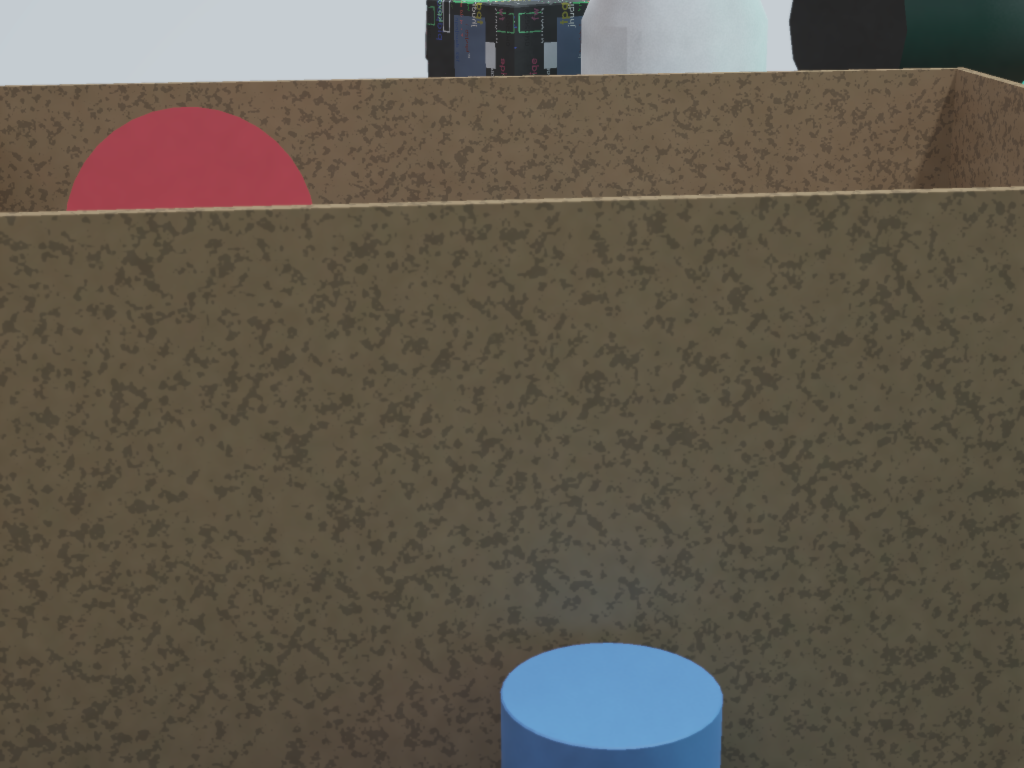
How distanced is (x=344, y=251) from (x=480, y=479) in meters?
0.063

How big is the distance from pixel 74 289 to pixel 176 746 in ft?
0.377

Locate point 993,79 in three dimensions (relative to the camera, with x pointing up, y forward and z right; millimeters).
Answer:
(111, 585, 176)

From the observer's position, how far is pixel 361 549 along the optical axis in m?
0.378

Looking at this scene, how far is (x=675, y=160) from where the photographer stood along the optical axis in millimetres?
620

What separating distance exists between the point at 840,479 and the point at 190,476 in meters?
0.154

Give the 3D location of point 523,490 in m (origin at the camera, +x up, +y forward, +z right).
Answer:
(-0.025, 0.378, 0.003)

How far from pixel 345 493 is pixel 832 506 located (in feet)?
0.384

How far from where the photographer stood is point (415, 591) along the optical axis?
1.257 feet

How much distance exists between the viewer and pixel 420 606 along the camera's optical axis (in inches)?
15.13

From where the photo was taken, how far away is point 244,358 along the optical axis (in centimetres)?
36.2

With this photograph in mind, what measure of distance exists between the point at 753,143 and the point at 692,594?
0.906 feet

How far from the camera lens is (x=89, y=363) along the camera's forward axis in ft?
1.178

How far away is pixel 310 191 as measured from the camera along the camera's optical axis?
60.9cm

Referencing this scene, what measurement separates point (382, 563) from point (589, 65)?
1.063 ft

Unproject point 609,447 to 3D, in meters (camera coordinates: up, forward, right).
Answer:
(-0.015, 0.377, 0.023)

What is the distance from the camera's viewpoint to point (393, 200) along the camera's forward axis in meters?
0.613

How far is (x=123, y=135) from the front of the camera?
1.290ft
